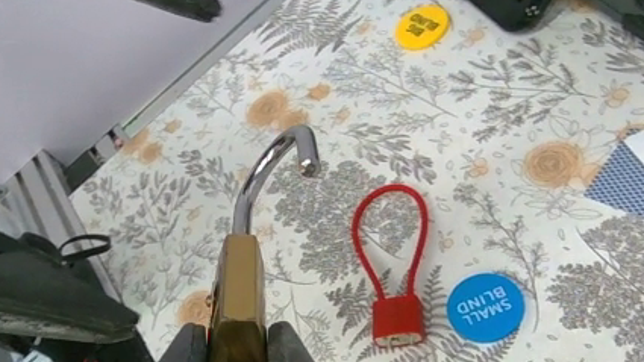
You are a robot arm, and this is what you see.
The physical width of the blue chip at [487, 300] comes out to 48 mm.
